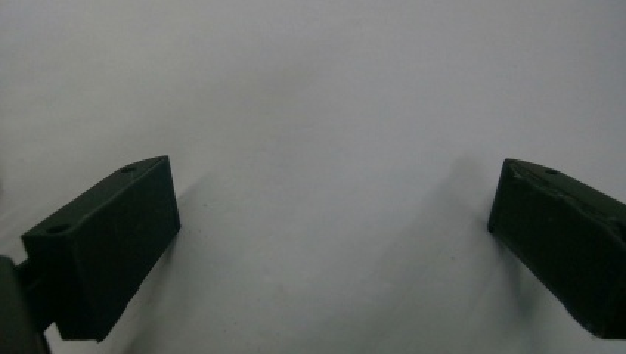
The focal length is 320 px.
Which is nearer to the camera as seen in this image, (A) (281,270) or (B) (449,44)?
(A) (281,270)

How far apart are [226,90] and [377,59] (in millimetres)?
60

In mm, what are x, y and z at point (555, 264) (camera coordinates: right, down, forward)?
(51, 18, 66)

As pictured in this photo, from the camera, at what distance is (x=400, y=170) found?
0.348ft

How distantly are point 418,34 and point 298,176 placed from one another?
0.083 metres

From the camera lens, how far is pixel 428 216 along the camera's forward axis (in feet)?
0.326

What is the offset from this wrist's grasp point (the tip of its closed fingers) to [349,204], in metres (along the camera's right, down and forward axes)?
(0.001, 0.002, -0.012)

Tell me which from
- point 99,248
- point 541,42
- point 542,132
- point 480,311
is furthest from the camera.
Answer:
point 541,42

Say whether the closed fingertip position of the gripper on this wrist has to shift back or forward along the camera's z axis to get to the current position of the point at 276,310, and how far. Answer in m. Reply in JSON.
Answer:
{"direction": "back", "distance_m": 0.026}

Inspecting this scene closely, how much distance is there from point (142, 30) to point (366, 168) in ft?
0.348

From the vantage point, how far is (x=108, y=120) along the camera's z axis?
0.111 metres

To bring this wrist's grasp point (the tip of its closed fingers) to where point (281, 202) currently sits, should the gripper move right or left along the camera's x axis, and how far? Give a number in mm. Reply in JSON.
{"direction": "left", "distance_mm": 20}

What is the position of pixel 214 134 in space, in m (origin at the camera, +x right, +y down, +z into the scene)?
(-0.033, -0.014, 0.109)

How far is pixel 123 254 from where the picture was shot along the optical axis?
2.59 inches

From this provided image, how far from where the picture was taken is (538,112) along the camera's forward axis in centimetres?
11.9

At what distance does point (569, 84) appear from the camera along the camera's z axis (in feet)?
0.412

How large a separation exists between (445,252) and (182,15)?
0.444 ft

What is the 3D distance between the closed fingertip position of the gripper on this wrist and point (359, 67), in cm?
5.2

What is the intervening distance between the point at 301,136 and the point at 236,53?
46mm

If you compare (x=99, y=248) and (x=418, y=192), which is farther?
(x=418, y=192)

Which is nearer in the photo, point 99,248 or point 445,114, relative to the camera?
point 99,248

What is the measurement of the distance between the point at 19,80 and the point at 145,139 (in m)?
0.056

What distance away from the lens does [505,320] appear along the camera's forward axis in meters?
0.087

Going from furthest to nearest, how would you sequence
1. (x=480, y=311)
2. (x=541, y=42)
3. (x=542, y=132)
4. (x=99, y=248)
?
(x=541, y=42), (x=542, y=132), (x=480, y=311), (x=99, y=248)

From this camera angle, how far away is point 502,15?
0.456 ft

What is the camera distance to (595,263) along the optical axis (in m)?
0.057

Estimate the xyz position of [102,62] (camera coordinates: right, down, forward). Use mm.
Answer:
(-80, -43, 121)
